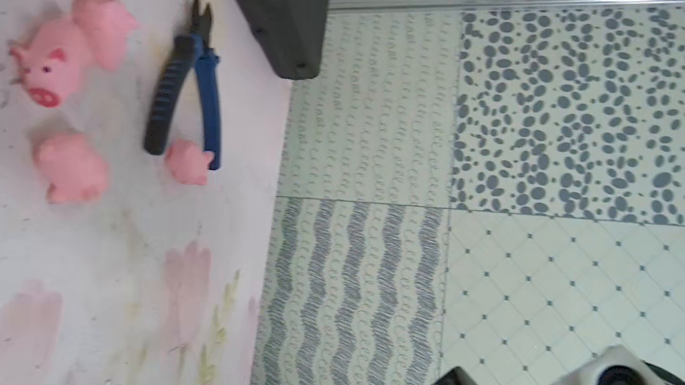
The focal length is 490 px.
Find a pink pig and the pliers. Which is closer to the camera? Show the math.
Pink pig: at (72, 164), depth ≈ 28.1 cm
Pliers: at (194, 54), depth ≈ 41.9 cm
Comparison: 28.1 < 41.9
Answer: pink pig
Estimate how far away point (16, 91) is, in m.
0.27
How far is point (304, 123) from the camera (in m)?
0.87
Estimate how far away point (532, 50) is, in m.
0.79
